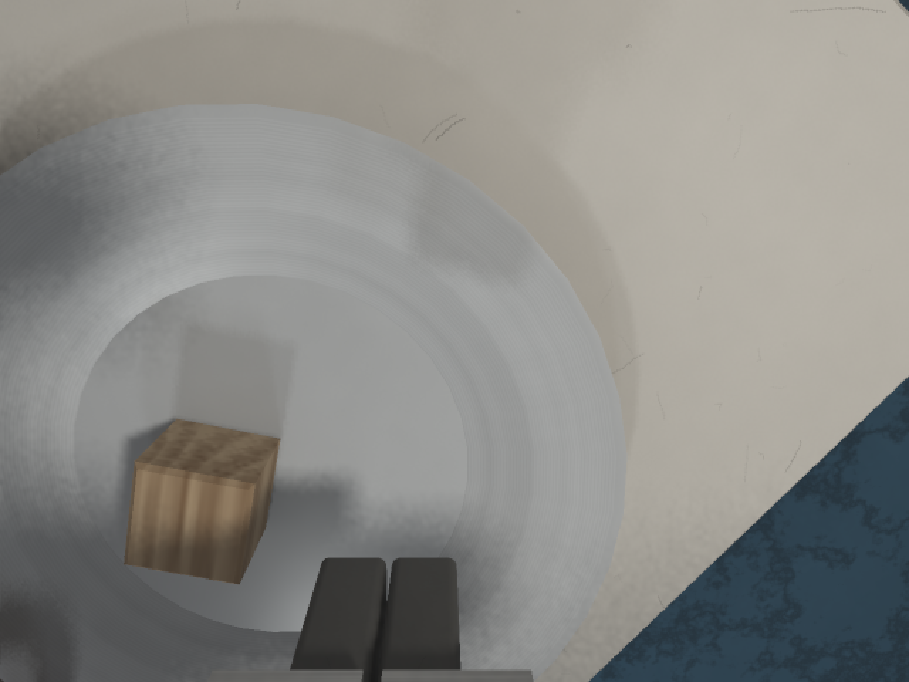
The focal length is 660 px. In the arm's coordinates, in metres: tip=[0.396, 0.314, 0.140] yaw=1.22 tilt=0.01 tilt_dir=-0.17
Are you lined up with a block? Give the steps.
Block: at (200, 500)
Going straight down, the gripper lands at: (405, 444)
Error right in the image ≈ -0.053 m
Error up in the image ≈ -0.001 m
Image right, in the arm's axes = (cos(yaw), sin(yaw)) = (cos(1.22), sin(1.22)) = (0.344, 0.939)
Image up, in the arm's axes = (-sin(yaw), cos(yaw)) = (-0.939, 0.344)
Move = error right · image right + error up · image up = -0.053 · (0.344, 0.939) + (-0.001) · (-0.939, 0.344) = (-0.017, -0.050) m
New position = tip + move = (0.396, 0.314) + (-0.017, -0.050) = (0.379, 0.264) m
Distance to move = √((-0.017)² + (-0.050)²) = 0.053 m
Lined up (within 0.02 m)? 0.053 ≥ 0.02, so no
